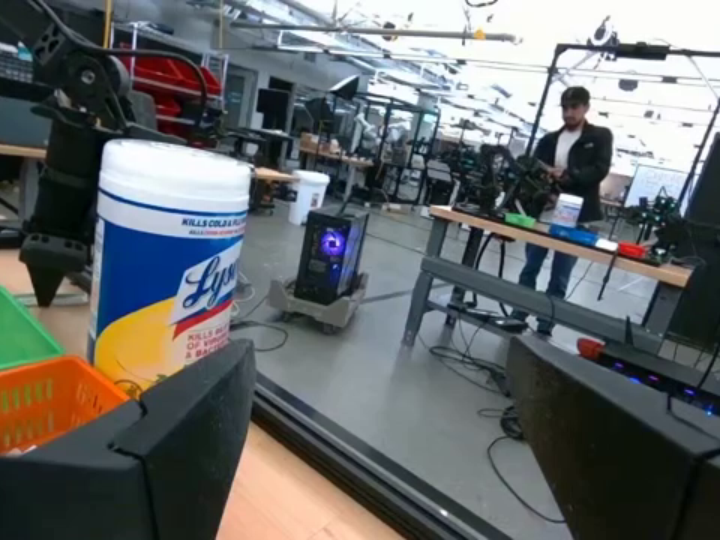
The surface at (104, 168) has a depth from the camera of 31 cm.
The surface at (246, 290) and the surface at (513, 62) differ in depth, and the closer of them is the surface at (246, 290).
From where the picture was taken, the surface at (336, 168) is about 504 cm away.
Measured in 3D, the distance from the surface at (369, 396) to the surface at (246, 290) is 118 cm.
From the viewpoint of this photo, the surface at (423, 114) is 490 cm away.
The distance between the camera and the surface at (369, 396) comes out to 205 cm.
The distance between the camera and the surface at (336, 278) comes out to 260 cm.
